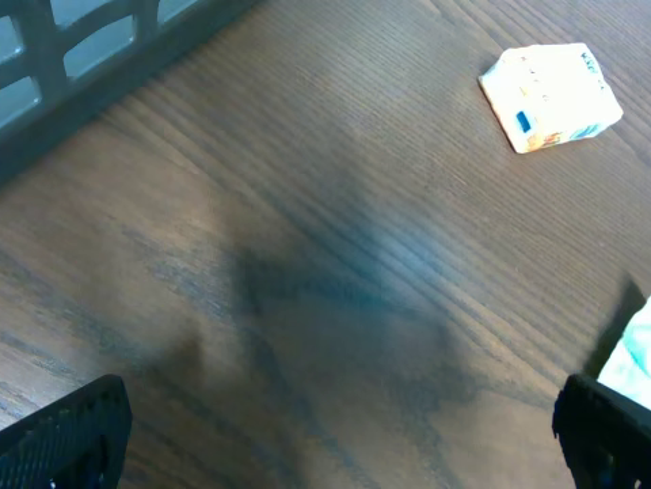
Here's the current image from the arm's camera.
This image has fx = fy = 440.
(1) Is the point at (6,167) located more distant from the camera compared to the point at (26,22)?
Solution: yes
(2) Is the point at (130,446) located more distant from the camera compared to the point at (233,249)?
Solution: no
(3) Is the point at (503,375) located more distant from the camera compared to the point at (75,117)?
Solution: yes
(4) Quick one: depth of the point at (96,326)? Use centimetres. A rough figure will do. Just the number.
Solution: 15
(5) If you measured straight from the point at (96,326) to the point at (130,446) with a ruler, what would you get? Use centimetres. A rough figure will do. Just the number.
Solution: 4
